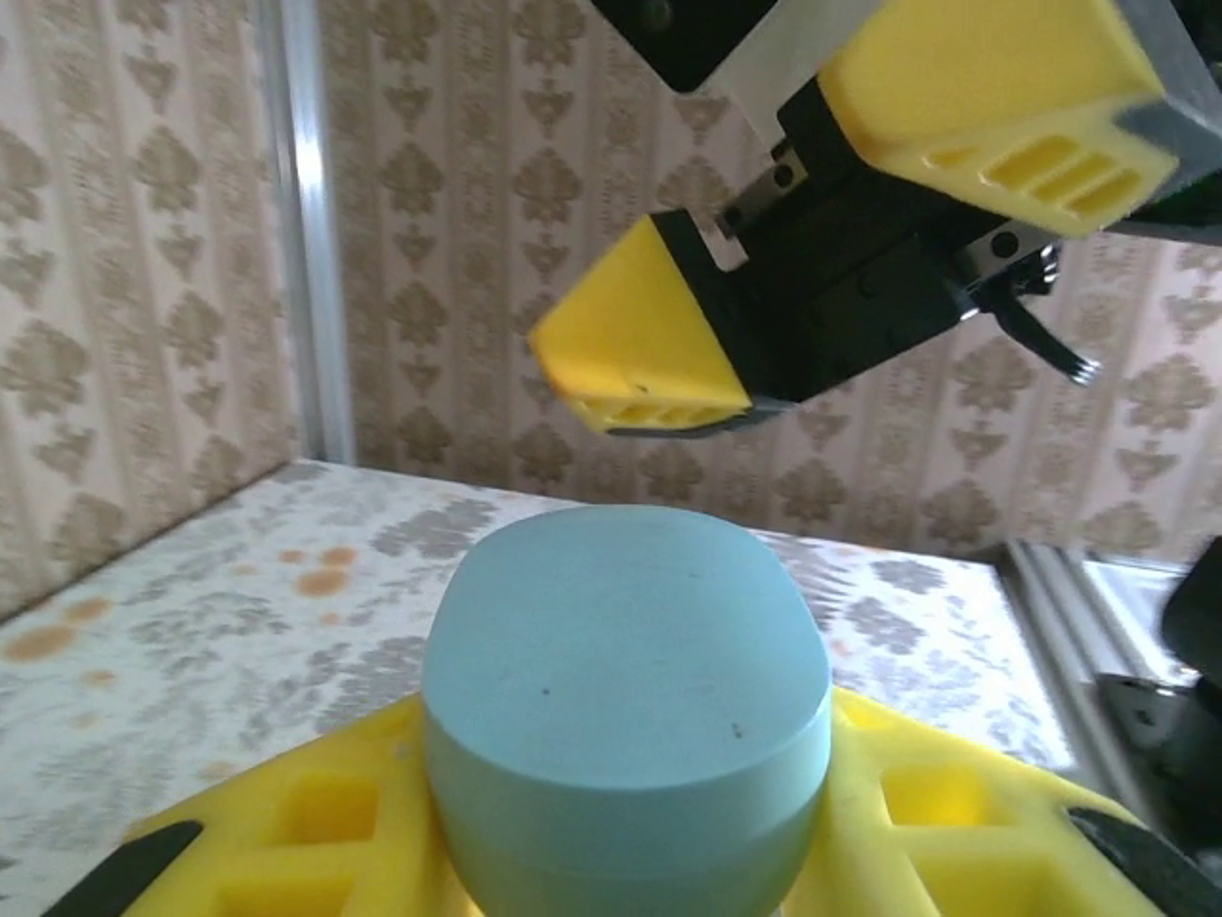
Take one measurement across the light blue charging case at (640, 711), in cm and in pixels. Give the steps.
True size ≈ 3.4 cm
Edges: (426, 711), (829, 711)
Size in pixels = 829 - 426 = 403 px
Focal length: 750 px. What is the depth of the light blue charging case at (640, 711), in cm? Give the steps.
Depth = focal length * true size / size in pixels = 750 * 3.4 / 403 = 6.3 cm
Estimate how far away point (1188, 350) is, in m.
0.62
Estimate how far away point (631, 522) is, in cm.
8.6
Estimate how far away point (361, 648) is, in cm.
50.9
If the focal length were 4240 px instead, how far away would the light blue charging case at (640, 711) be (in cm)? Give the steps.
Depth = focal length * true size / size in pixels = 4240 * 3.4 / 403 = 35.8 cm
